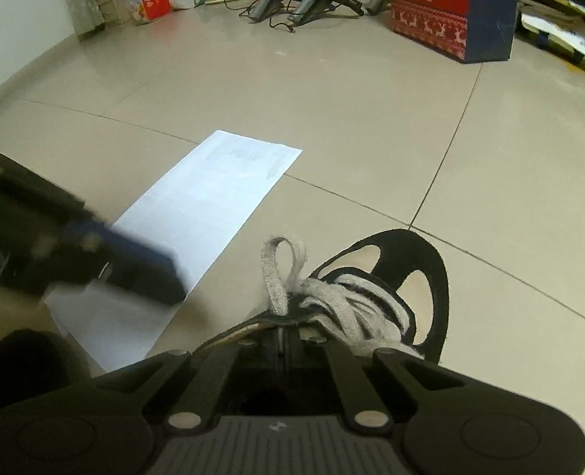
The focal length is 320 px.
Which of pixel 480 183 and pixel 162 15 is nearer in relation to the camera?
pixel 480 183

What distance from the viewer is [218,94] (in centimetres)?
46.4

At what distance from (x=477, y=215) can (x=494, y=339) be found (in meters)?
0.121

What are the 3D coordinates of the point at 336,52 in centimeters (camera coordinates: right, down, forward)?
(8.8, -35.3, 52.4)

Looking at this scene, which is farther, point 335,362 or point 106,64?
point 106,64

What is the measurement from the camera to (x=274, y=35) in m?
0.631

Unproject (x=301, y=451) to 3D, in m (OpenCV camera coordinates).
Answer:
(0.002, 0.036, 0.045)

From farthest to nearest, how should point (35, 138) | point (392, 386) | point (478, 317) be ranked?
point (35, 138) → point (478, 317) → point (392, 386)

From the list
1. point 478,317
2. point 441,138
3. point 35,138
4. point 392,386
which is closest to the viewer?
point 392,386

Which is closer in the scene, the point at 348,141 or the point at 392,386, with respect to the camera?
the point at 392,386

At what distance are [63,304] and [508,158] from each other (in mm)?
520

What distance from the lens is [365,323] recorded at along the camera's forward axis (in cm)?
13.5

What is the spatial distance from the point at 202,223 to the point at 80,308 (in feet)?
0.489

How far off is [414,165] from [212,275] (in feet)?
0.754

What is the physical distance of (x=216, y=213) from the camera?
299mm

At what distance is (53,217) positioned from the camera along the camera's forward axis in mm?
121

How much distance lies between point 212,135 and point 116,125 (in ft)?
0.731

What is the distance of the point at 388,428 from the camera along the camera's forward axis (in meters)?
0.050

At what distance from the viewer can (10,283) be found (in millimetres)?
72

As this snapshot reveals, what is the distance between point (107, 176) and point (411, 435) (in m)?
0.436

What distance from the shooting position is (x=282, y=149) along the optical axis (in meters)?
0.348

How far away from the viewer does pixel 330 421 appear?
0.175ft

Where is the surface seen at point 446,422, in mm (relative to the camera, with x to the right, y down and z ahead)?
(31, 36, 49)
